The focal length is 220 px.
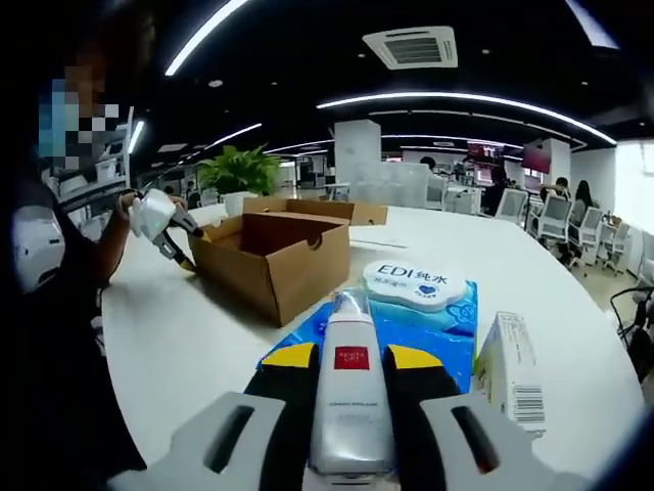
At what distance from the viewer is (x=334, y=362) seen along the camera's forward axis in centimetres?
8.6

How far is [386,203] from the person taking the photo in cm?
116.2

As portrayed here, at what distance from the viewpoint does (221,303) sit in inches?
11.22

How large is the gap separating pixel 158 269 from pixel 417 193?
45.48 inches

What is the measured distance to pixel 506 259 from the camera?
402 mm

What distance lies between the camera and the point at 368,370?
8.0 centimetres

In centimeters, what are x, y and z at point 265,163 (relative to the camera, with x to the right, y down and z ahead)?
(-31.9, -35.8, 80.3)

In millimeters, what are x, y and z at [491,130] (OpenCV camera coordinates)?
(3702, -2959, 3784)

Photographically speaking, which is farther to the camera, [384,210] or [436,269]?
[384,210]

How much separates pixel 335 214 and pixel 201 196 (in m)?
5.407

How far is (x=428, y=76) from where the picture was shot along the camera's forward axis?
2402 mm

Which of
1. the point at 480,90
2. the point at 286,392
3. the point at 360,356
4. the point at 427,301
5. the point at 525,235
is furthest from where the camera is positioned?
the point at 480,90

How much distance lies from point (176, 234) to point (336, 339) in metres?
0.932

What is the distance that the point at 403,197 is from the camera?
1.118m

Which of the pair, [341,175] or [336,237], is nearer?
[336,237]

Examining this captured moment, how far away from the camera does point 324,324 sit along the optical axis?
0.160m

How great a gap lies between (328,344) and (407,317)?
0.088m
